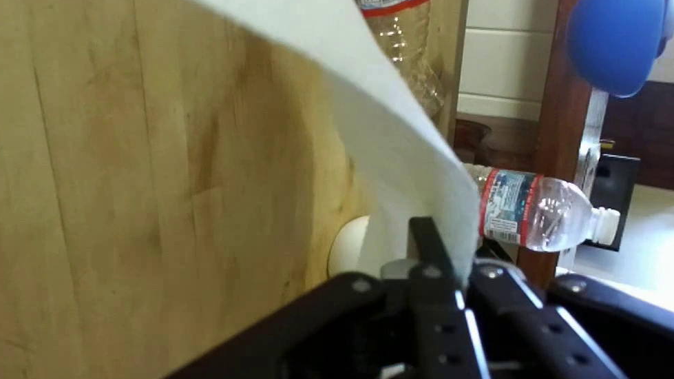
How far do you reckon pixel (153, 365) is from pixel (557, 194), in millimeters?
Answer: approx. 369 mm
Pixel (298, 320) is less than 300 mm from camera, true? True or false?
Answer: true
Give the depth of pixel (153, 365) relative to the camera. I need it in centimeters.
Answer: approx. 26.5 cm
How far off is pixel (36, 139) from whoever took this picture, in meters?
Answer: approx. 0.191 m
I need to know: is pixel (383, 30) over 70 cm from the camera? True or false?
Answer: false
